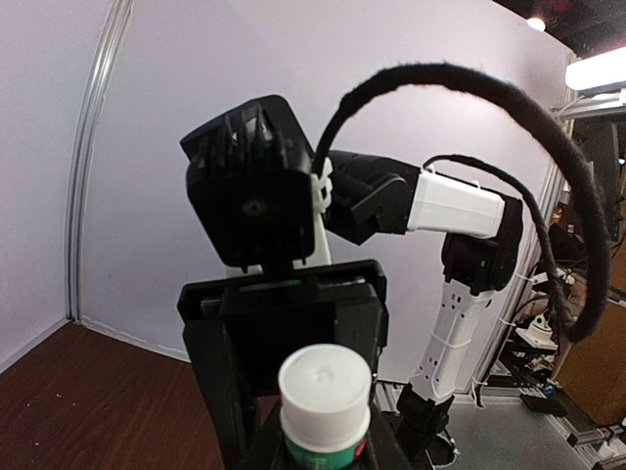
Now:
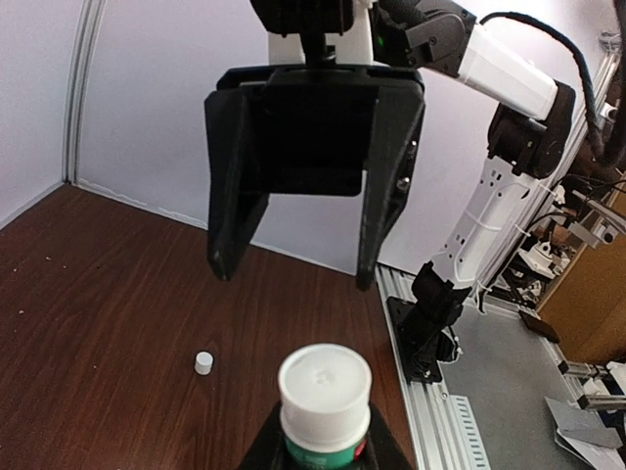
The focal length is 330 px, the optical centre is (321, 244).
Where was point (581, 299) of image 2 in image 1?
[595, 354]
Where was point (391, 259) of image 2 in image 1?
[384, 374]
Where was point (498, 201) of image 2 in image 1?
[462, 321]
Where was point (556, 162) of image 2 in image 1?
[511, 270]
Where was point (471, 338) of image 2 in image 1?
[470, 435]
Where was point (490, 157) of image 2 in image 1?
[447, 281]
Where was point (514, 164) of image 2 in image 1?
[471, 285]
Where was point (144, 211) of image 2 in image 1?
[144, 350]
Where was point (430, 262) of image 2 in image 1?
[409, 384]
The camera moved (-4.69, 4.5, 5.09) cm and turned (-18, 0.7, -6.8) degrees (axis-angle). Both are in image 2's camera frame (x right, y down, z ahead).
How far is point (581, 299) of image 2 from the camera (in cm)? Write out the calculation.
Match in image 1: (595, 354)
Lens distortion: too large to triangulate
Depth ≈ 210.5 cm
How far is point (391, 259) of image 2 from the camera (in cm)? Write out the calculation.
Match in image 1: (384, 374)
Lens distortion: too large to triangulate
Depth ≈ 73.9 cm
